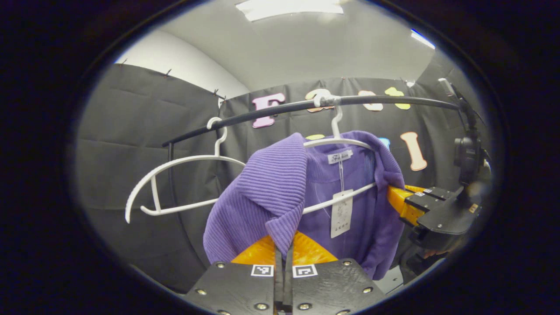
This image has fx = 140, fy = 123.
I'd like the distance from the camera to pixel (303,150). Answer: 14.2 centimeters.
Find which of pixel (257,85) and pixel (261,111) lies farther from the camera. Answer: Pixel (257,85).
how far between pixel (257,85) and pixel (261,111) Answer: 258.0 centimeters.
Nearer to camera: pixel (395,182), or pixel (232,65)? Answer: Pixel (395,182).
distance from camera to pixel (264,129)? Answer: 101.1 centimeters.
